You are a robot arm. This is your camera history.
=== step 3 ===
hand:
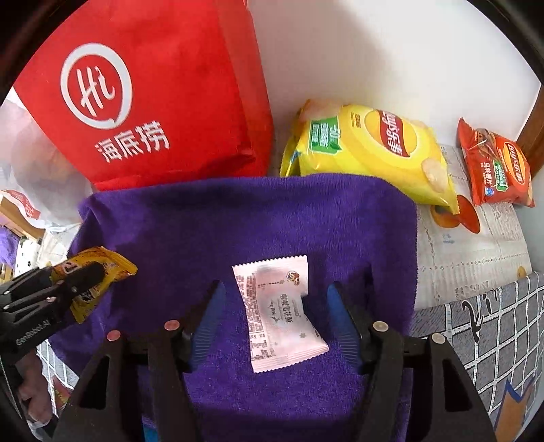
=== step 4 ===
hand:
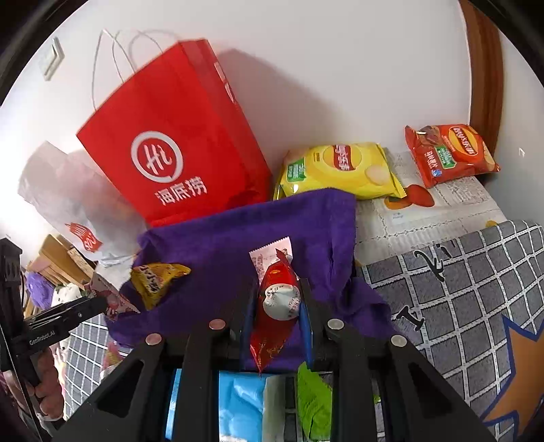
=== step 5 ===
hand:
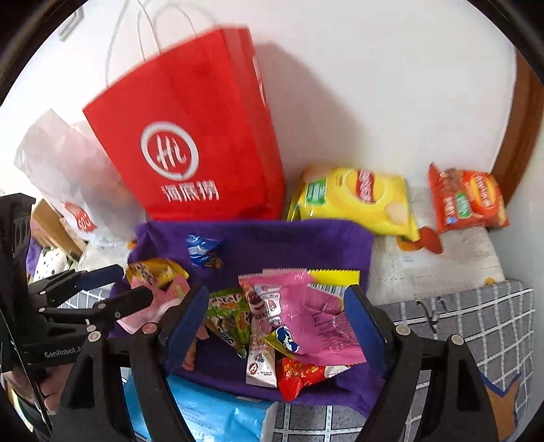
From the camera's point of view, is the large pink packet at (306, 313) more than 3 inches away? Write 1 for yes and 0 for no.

1

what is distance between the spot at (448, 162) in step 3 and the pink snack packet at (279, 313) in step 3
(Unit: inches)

The distance of the spot at (448, 162) in step 3 from the pink snack packet at (279, 313) in step 3 is about 11.3 inches.

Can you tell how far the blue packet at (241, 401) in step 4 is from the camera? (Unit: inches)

From the lens, the blue packet at (241, 401) in step 4 is about 4.5 inches away.

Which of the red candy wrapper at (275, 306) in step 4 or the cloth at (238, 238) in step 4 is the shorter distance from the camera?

Depth-wise, of the red candy wrapper at (275, 306) in step 4 and the cloth at (238, 238) in step 4, the nearer is the red candy wrapper.

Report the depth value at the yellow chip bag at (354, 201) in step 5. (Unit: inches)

The yellow chip bag at (354, 201) in step 5 sits 10.7 inches from the camera.

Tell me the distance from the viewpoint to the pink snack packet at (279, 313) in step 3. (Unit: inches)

The pink snack packet at (279, 313) in step 3 is at a depth of 5.1 inches.

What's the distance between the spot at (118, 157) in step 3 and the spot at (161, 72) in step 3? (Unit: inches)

A straight line from the spot at (118, 157) in step 3 to the spot at (161, 72) in step 3 would be 4.3 inches long.

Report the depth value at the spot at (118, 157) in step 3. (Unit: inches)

Looking through the camera, the spot at (118, 157) in step 3 is about 5.9 inches away.

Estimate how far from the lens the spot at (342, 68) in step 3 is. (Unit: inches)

The distance from the camera to the spot at (342, 68) in step 3 is 6.5 inches.

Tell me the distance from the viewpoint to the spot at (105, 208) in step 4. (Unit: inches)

The spot at (105, 208) in step 4 lies at roughly 11.5 inches from the camera.

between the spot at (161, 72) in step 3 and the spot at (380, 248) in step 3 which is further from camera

Depth comparison of the spot at (161, 72) in step 3 and the spot at (380, 248) in step 3: the farther is the spot at (380, 248) in step 3.

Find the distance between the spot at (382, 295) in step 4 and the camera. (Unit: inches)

As far as I can tell, the spot at (382, 295) in step 4 is 7.4 inches from the camera.

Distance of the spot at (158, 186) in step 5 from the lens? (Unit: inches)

The camera is separated from the spot at (158, 186) in step 5 by 10.4 inches.

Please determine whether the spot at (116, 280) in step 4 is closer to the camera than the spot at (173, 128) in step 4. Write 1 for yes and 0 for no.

0

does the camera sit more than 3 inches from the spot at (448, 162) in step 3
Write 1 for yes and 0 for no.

1

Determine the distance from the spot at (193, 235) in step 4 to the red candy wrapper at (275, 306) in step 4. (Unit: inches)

The Euclidean distance from the spot at (193, 235) in step 4 to the red candy wrapper at (275, 306) in step 4 measures 10.5 inches.

